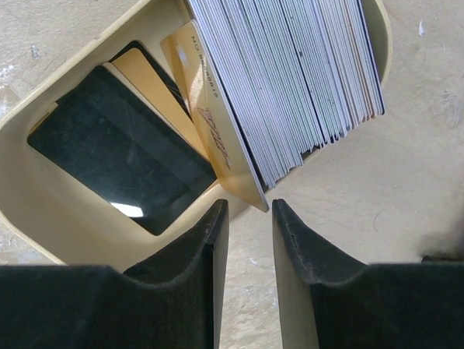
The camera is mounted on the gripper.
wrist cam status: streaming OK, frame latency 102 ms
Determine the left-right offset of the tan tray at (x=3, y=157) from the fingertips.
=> left 107 millimetres
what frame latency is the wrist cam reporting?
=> The wrist cam is reporting a frame latency of 102 ms.
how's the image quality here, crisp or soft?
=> It's a bit soft and low-res, though the main objects are still easy to make out.
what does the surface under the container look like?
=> greyish with a mottled, speckled texture
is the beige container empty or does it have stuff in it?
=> It has stuff in it.
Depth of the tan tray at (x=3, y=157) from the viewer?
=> 145 millimetres
